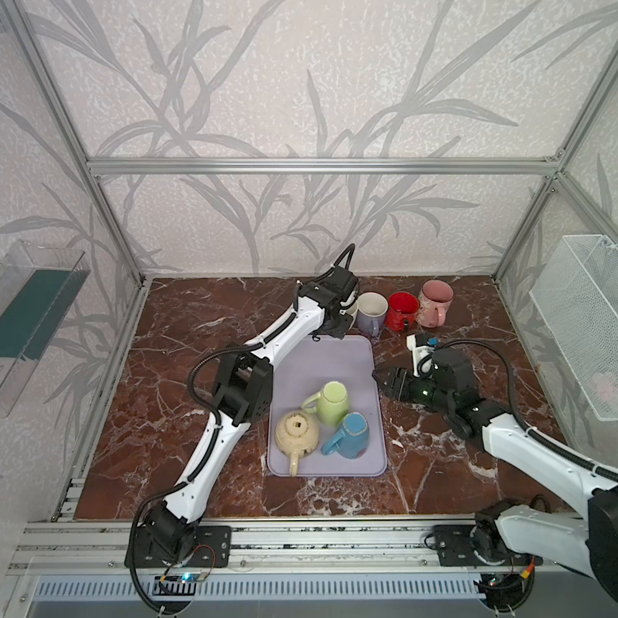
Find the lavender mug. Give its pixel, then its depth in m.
(371, 312), 1.103 m
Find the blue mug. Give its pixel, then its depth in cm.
(353, 440), 80.2 cm
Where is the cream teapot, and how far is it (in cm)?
(297, 434), 81.2 cm
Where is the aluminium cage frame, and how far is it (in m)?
(98, 169), 0.961 m
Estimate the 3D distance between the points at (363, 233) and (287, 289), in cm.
29.6
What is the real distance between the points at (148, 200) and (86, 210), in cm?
15.8
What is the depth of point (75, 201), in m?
0.96
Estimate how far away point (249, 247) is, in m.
1.20
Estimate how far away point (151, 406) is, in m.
0.96
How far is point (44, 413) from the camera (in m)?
0.84
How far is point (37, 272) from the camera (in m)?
0.80
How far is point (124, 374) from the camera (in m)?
1.01
